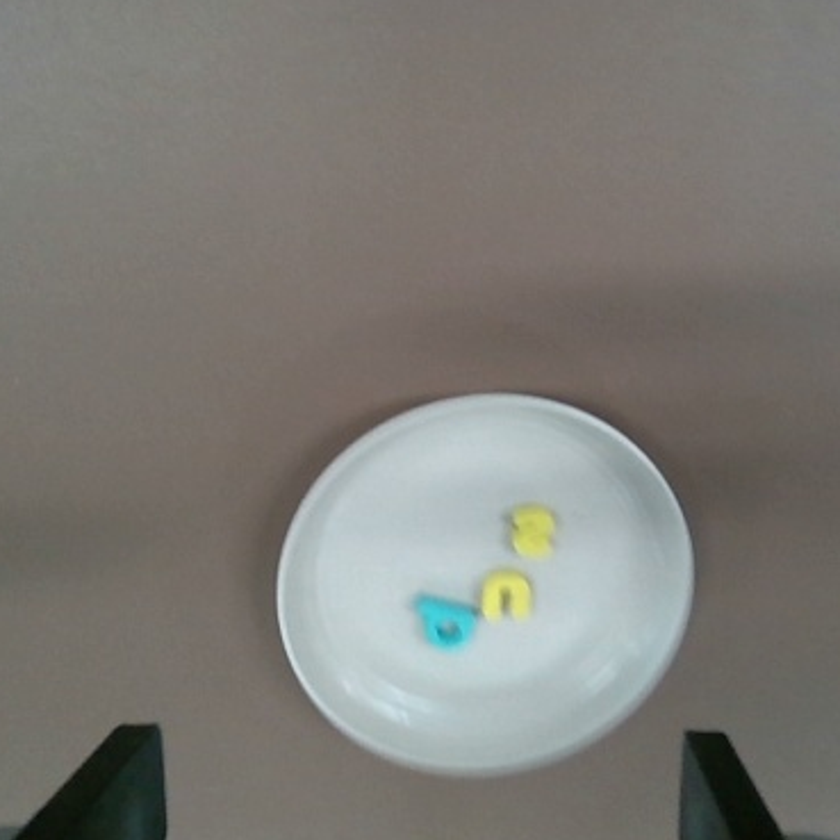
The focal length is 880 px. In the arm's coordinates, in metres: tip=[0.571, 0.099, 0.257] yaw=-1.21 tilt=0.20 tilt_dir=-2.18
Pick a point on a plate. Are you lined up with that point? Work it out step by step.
Plate: at (486, 583)
Where the gripper would land: (397, 418)
Offset right in the image ≈ 0.040 m
Offset up in the image ≈ -0.090 m
Image right, in the arm's axes = (cos(yaw), sin(yaw)) = (cos(-1.21), sin(-1.21)) = (0.353, -0.936)
Image up, in the arm's axes = (-sin(yaw), cos(yaw)) = (0.936, 0.353)
Move = offset right · image right + offset up · image up = 0.040 · (0.353, -0.936) + (-0.090) · (0.936, 0.353) = (-0.070, -0.069) m
Target = tip + move = (0.571, 0.099) + (-0.070, -0.069) = (0.501, 0.030) m
Length of the move = √((-0.070)² + (-0.069)²) = 0.098 m
Lined up (within 0.02 m)? 0.098 ≥ 0.02, so no
